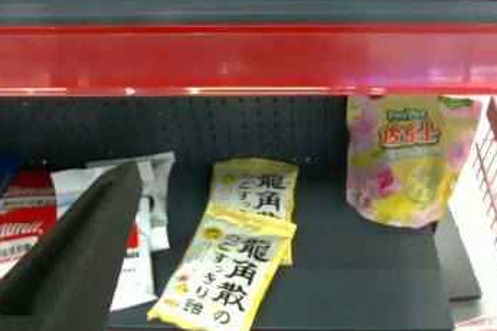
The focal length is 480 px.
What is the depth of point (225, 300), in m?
0.595
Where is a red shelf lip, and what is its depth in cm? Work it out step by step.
Pixel: (357, 58)
Edge pixels: (227, 24), (227, 93)
Apparent size = 93 - 24 = 69 px
Actual size ≈ 3.9 cm
Depth = focal length × actual size / apparent size = 480 × 3.9 / 69 = 27.1 cm
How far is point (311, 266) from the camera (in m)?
0.656
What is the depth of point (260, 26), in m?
0.275
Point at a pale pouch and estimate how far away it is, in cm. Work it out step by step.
Pixel: (219, 281)
Edge pixels: (185, 255), (265, 291)
Apparent size = √((265 - 185)² + (291 - 255)²) = 88 px
Actual size ≈ 11.9 cm
Depth = focal length × actual size / apparent size = 480 × 11.9 / 88 = 64.9 cm
